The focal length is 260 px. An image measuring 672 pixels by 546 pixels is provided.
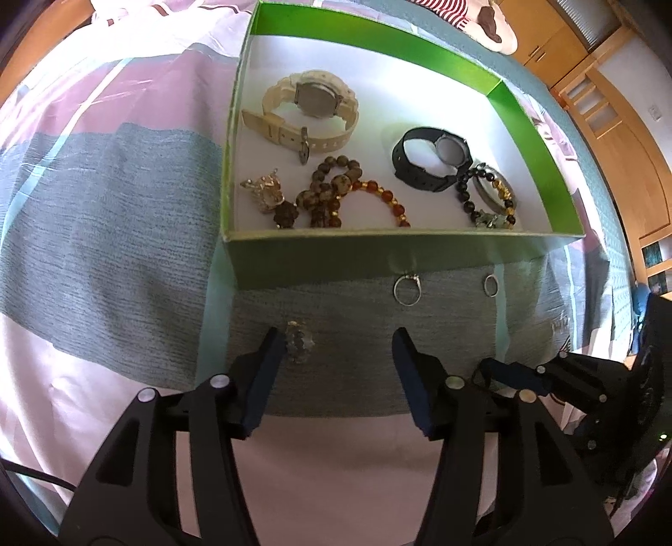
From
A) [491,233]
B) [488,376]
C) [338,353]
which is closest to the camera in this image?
[491,233]

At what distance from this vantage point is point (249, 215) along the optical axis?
137 mm

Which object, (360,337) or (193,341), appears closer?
(193,341)

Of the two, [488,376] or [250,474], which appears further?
[488,376]

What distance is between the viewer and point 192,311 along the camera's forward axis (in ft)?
0.379

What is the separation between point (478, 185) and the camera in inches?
8.15

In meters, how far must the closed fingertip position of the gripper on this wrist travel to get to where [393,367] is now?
0.042

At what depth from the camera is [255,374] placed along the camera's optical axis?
8.2cm

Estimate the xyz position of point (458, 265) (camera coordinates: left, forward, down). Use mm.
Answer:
(-81, 158, -2)

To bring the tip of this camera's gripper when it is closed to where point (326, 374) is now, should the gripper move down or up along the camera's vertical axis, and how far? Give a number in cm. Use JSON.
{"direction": "down", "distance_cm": 2.1}

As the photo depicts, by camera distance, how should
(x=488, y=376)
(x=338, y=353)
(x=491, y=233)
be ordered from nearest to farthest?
(x=491, y=233)
(x=338, y=353)
(x=488, y=376)

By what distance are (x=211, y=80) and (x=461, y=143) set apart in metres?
0.216

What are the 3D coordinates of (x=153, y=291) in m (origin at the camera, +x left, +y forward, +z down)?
(0.094, 0.108, 0.012)

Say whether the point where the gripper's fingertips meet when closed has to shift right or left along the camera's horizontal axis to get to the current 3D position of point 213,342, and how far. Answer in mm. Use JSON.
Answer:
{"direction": "left", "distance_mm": 61}

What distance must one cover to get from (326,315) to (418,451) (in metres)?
0.108

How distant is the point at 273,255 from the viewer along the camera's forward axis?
0.080 metres

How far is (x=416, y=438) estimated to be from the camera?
0.131 metres

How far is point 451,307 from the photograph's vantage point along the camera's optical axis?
16.5 centimetres

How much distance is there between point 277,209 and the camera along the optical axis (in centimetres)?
13.4

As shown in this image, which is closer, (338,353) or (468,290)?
(338,353)

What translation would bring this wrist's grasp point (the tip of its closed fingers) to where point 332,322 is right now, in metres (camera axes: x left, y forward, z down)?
(0.002, 0.007, -0.006)

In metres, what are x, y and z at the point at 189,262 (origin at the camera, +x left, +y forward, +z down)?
(0.077, 0.121, -0.003)

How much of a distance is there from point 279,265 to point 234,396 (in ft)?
0.161

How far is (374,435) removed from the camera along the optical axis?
4.92 inches

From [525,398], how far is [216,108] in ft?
0.789

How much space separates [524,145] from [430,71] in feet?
0.410

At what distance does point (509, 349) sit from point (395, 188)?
16.2 centimetres
